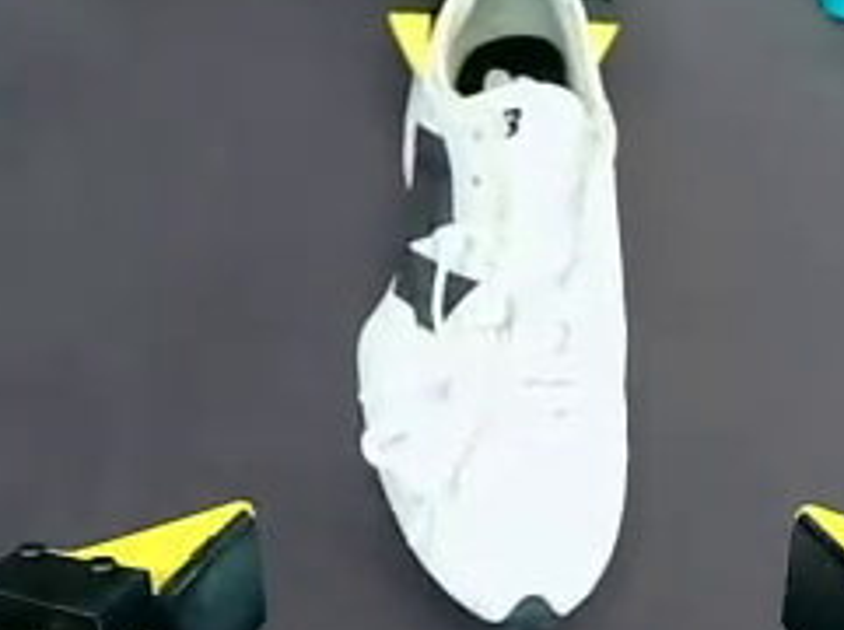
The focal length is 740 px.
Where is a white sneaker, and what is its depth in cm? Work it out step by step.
Position in the image: (495, 334)
Endpoints: (397, 278), (621, 278)
Apparent span = 621 - 397 = 224 px
Actual span ≈ 9.0 cm
Distance = focal length · actual span / apparent span = 740 · 9.0 / 224 = 29.7 cm
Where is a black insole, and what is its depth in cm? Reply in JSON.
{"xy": [527, 57], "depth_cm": 35.9}
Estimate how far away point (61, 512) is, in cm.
27.6
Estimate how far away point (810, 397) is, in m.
0.356
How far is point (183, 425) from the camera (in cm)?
30.5
